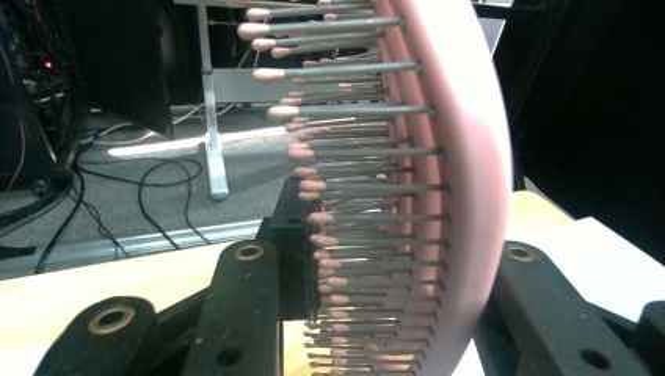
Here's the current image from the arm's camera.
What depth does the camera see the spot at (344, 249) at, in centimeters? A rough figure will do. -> 7 centimeters
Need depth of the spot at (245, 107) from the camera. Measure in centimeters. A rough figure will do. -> 204 centimeters
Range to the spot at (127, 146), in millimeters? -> 1574 millimeters
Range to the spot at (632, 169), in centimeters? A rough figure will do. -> 98 centimeters
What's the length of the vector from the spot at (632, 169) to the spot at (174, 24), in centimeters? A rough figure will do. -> 179 centimeters
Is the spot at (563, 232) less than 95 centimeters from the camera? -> yep
